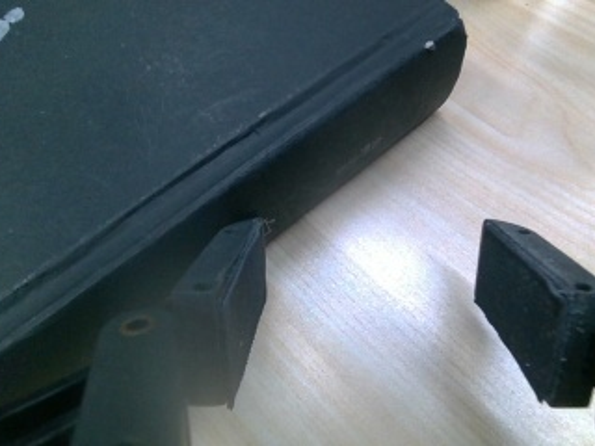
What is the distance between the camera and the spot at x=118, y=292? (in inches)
3.2 inches
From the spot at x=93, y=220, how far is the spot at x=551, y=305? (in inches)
3.3 inches
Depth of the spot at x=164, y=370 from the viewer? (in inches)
2.1 inches
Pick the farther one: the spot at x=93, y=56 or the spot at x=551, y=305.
the spot at x=93, y=56
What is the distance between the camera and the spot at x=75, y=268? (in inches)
3.0 inches
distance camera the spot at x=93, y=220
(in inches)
3.2 inches
